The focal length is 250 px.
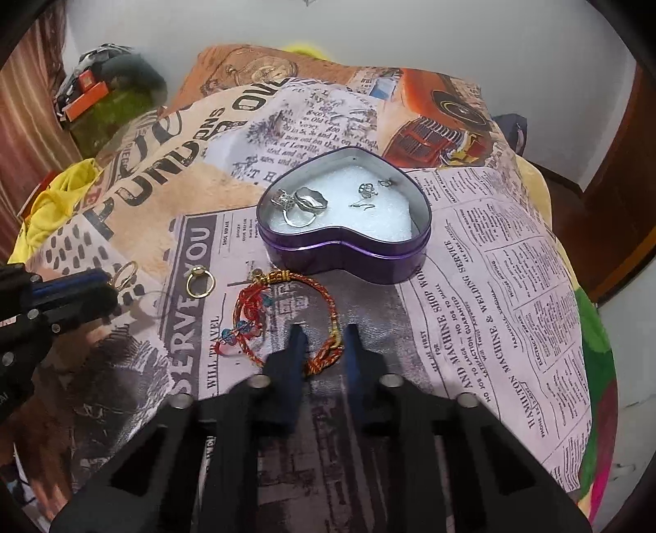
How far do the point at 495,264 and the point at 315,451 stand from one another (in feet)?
0.502

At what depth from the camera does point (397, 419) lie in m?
0.063

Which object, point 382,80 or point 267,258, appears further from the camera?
point 382,80

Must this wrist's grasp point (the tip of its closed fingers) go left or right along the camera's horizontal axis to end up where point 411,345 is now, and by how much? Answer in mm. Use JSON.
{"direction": "right", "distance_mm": 43}

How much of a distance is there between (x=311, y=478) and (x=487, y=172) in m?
0.274

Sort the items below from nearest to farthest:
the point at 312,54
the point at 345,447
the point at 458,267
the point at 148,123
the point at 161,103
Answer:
the point at 345,447 → the point at 458,267 → the point at 148,123 → the point at 312,54 → the point at 161,103

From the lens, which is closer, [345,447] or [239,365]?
[345,447]

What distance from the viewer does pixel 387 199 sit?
0.506 feet

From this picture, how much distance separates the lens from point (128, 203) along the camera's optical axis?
0.501ft

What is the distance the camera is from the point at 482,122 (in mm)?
381

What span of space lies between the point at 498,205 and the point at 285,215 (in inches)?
6.94

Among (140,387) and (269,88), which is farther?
(269,88)

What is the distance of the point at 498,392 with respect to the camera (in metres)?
0.091

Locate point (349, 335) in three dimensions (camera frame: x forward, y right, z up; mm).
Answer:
(111, 13, -29)

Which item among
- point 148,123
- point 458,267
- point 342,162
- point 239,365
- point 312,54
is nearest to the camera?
point 239,365

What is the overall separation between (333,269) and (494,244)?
119mm

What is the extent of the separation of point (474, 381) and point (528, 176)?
389 millimetres

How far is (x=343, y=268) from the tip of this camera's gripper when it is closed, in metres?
0.044

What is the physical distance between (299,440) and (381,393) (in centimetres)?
4.5

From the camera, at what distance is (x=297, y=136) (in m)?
0.211

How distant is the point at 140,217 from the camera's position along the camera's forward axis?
0.515 ft

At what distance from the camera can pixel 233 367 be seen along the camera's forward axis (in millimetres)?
112

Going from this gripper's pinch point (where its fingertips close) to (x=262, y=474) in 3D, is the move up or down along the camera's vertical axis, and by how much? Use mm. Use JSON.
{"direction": "down", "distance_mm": 49}

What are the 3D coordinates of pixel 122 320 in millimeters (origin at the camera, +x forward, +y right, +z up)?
(115, -116, -28)

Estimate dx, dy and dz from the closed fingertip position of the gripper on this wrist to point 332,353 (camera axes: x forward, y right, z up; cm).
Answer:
(-1.6, 0.5, -0.1)

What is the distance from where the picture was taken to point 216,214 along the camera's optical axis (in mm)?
181

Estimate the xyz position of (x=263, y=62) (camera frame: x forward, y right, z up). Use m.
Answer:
(0.394, -0.119, 0.445)
